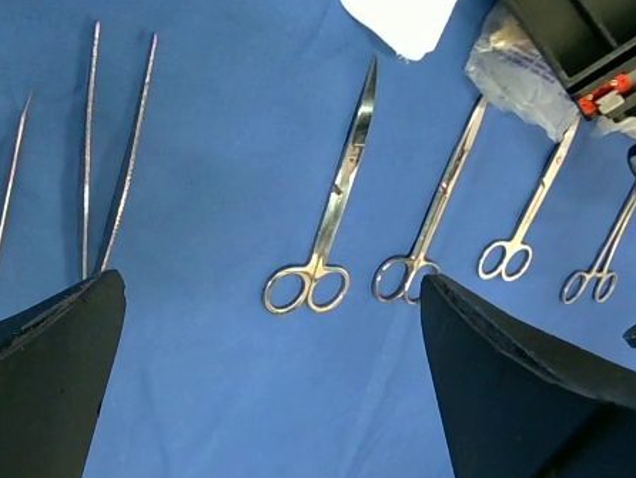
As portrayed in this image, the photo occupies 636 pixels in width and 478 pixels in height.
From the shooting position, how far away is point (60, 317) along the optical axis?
0.107 m

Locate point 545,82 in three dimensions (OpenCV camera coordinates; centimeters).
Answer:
(12.1, -8.4, 30.1)

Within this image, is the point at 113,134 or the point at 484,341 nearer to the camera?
the point at 484,341

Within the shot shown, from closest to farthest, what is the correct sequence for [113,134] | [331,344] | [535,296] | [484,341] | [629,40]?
[484,341] < [113,134] < [629,40] < [331,344] < [535,296]

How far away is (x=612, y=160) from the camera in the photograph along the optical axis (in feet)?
1.319

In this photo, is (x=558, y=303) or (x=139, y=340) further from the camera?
(x=558, y=303)

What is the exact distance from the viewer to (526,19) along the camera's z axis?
0.243m

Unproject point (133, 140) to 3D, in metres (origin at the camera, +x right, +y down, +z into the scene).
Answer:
(-0.070, -0.037, 0.209)

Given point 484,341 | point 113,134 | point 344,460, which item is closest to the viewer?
point 484,341

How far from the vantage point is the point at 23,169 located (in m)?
0.193

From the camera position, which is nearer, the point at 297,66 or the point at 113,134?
the point at 113,134

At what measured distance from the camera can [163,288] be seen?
0.248 m

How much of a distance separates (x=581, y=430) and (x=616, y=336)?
536mm

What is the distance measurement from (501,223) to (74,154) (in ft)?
0.866

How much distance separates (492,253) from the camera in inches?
14.71

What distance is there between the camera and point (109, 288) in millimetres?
135

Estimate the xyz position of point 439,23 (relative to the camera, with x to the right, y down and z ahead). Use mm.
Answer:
(54, -96, 248)

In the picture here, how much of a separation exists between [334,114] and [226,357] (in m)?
0.133

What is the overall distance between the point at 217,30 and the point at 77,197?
0.272 ft

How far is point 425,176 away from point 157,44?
0.163 metres

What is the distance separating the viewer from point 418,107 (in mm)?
283

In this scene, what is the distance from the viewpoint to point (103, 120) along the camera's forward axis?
0.201 metres

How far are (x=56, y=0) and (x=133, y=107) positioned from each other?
0.044 meters
